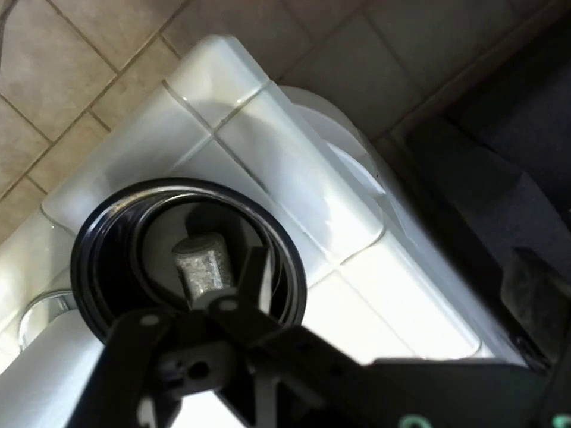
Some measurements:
* **the surface at (88, 177) range from camera (inches):** 14
* **camera-to-surface at (467, 27) distance (inches):** 44
* **the spice bottle @ (204, 266) depth (inches):** 14
* **direct distance the surface at (187, 169)–the bowl @ (115, 267) (inches):** 4
* **dist the surface at (549, 314) to the spice bottle @ (204, 266) (inches):** 10
